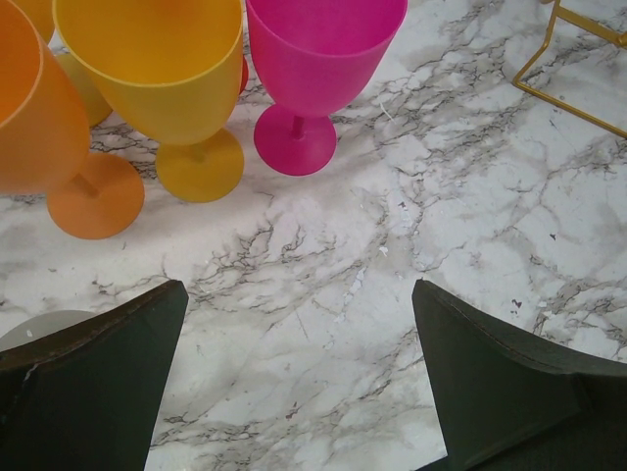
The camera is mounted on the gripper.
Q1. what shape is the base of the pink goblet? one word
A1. Round

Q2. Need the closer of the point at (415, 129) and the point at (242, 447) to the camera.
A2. The point at (242, 447).

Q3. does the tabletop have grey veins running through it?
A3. Yes, the white surface has grey veins.

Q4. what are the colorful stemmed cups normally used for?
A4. They're used for holding drinks.

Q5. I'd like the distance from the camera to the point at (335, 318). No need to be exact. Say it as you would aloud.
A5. Thirty-two centimetres.

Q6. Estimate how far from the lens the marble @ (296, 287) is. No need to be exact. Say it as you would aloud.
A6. Thirty-two centimetres.

